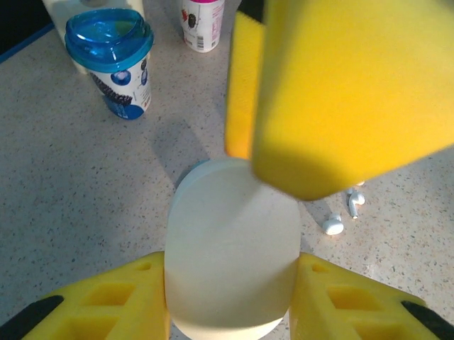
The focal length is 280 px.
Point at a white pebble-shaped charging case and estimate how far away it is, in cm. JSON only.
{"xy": [230, 244], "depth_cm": 7.6}
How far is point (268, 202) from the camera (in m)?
0.078
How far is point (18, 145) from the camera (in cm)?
34.2
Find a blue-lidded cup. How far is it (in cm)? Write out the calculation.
Location: (113, 60)
Endpoints: (73, 61), (148, 64)
Apparent span = √((148 - 73)² + (64 - 61)²) = 75 px
Actual span ≈ 8.1 cm
Depth = focal length · actual span / apparent span = 280 · 8.1 / 75 = 30.2 cm
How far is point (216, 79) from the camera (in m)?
0.435
